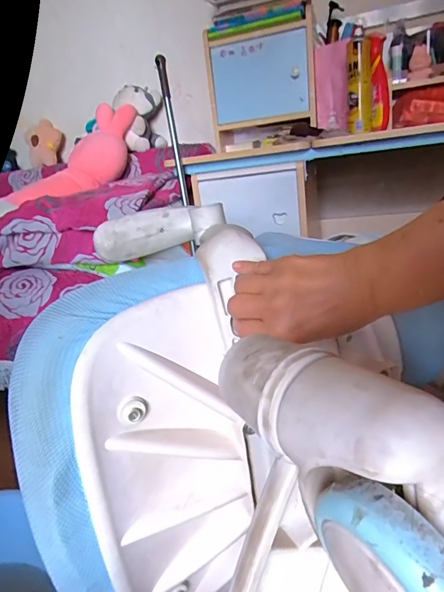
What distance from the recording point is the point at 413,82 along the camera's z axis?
1.238 meters

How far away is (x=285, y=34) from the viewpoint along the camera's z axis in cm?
125.4

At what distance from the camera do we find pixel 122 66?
66.24 inches

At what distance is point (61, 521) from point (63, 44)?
6.293 ft

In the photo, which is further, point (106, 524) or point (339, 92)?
point (339, 92)

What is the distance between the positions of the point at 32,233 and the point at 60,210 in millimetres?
99

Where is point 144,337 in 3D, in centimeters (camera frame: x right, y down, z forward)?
(-7.1, 3.8, 36.9)

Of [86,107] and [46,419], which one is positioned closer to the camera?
[46,419]

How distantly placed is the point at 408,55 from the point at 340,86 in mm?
254

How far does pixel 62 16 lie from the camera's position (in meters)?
1.604

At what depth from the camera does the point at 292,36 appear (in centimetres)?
125.2

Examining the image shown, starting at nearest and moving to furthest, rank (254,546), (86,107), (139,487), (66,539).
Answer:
1. (254,546)
2. (66,539)
3. (139,487)
4. (86,107)

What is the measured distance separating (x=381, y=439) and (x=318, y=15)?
1536 millimetres

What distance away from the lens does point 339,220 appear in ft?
4.778

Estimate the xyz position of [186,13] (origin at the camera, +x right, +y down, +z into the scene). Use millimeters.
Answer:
(-117, -941, 1335)

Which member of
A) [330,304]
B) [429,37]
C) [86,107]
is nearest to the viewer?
[330,304]

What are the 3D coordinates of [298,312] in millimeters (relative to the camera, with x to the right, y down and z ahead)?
(57, 12, 298)

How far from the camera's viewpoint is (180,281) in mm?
390

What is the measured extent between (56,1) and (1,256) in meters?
1.201

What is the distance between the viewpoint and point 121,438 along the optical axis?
0.358 meters

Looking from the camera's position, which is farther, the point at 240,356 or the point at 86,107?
the point at 86,107

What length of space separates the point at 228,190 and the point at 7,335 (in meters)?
0.669

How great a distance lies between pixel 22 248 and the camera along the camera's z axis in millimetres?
967
